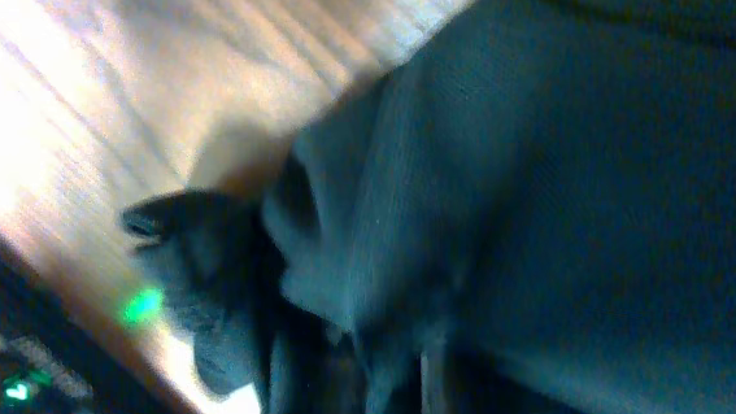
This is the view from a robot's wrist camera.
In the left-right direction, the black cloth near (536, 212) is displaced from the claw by 4 cm right.
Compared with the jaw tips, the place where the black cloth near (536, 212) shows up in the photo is higher.
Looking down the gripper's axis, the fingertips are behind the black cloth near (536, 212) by 3 cm.
